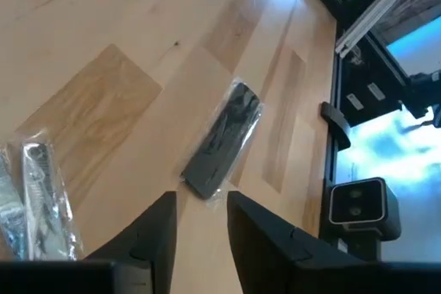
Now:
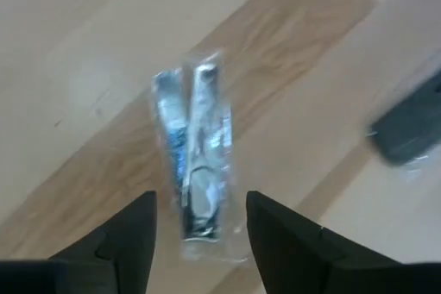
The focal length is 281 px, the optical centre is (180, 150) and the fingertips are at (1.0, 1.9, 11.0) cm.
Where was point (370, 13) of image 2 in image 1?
[160, 94]
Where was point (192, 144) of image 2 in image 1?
[34, 221]
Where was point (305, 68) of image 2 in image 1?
[123, 137]
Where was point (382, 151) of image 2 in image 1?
[194, 190]
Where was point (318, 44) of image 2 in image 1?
[129, 118]
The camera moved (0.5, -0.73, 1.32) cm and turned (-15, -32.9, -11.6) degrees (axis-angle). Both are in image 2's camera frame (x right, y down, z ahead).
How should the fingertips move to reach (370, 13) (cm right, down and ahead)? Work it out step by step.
In image 1: (160, 94)
Lens distortion: small
Without the rotation = (160, 94) rotated by (15, 32.9, 11.6) degrees = (367, 9)
Disparity in y = 9 - 13 = -4 px, too small to triangulate
Estimated depth ≈ 14.1 cm
Right of the camera ≈ 9.7 cm
Down from the camera ≈ -7.0 cm
Offset = (right, down, depth) - fingertips = (9.7, -7.0, 14.1) - (1.0, 1.9, 11.0) = (8.7, -8.9, 3.1) cm
Between the fingers? no
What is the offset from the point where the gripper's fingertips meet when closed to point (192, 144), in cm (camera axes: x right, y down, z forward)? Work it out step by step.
In image 1: (34, 221)
Lens distortion: small
Without the rotation = (34, 221) rotated by (15, 32.9, 11.6) degrees = (205, 130)
Disparity in y = 130 - 144 = -14 px
Pixels from centre = 130 - 150 = -20 px
Depth = (focal length * move down - pixels from centre * move ahead) / disparity = (281 * (-0.73) - (-20) * 1.32) / (-14) = (-205.13 - (-26.4)) / (-14) = -178.73 / (-14) = 12.8 cm
Right of the camera = (x - centre x) * depth / focal length = (192 - 180) * 12.8 / 281 = 0.5 cm
Down from the camera = (y - centre y) * depth / focal length = (144 - 150) * 12.8 / 281 = -0.3 cm
Offset = (right, down, depth) - fingertips = (0.5, -0.3, 12.8) - (1.0, 1.9, 11.0) = (-0.5, -2.2, 1.8) cm
Between the fingers? no
